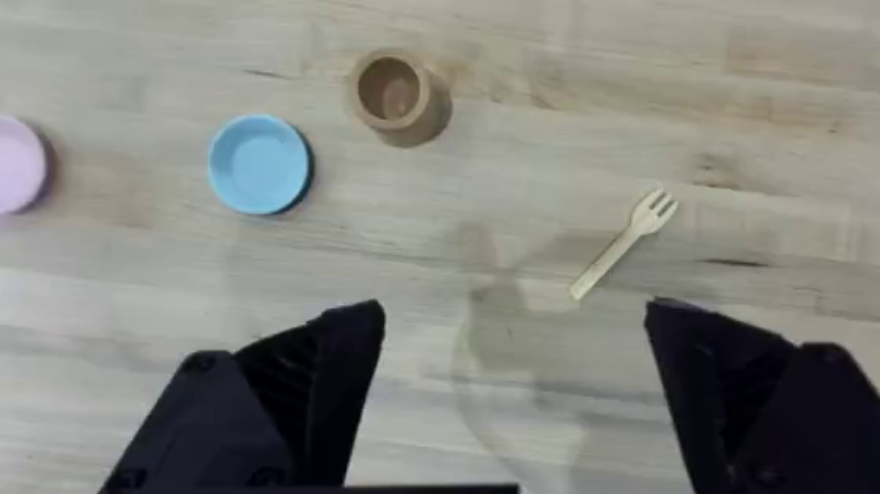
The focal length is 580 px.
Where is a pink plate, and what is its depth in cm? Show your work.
Position in the image: (16, 165)
Edges: (25, 123), (25, 208)
Span in the image = 208 - 123 = 85 px
True span ≈ 6.6 cm
Distance = focal length * true span / span in the image = 580 * 6.6 / 85 = 45.0 cm
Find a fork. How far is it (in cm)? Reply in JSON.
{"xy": [624, 244], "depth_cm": 45.7}
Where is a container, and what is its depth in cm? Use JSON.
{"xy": [391, 95], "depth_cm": 43.3}
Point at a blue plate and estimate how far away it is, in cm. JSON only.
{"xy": [258, 162], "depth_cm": 45.7}
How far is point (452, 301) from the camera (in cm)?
46.3
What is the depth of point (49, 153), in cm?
46.0
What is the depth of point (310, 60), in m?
0.46
